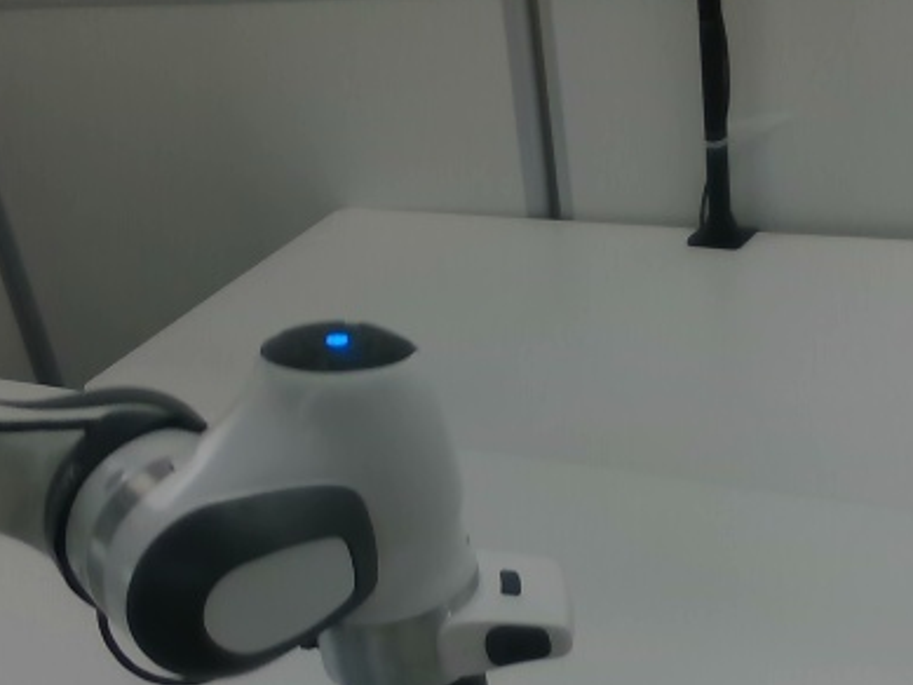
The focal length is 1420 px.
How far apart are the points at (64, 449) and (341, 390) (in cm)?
14.3
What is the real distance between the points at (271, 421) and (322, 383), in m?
0.027
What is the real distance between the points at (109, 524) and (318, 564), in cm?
9.0
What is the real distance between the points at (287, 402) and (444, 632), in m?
0.141
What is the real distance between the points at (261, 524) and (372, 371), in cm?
8.1
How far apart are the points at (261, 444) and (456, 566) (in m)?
0.121
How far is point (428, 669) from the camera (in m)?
0.685
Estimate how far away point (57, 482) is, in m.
0.647
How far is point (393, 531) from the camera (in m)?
0.641
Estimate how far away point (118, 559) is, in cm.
59.2
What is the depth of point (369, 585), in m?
0.646
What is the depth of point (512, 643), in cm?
69.1
